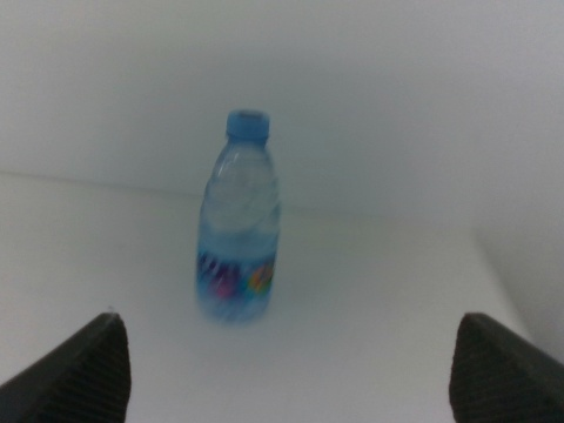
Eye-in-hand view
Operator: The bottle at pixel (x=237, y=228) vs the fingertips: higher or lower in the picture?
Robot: Higher
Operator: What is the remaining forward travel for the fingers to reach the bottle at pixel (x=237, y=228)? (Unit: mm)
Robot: 273 millimetres
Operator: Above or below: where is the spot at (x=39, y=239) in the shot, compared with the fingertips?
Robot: Above
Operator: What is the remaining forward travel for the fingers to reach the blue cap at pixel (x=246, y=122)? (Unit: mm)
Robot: 280 millimetres
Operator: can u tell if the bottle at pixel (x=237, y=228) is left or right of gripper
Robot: Left
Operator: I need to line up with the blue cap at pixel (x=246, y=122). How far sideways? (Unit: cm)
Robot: Left by 2.0 centimetres
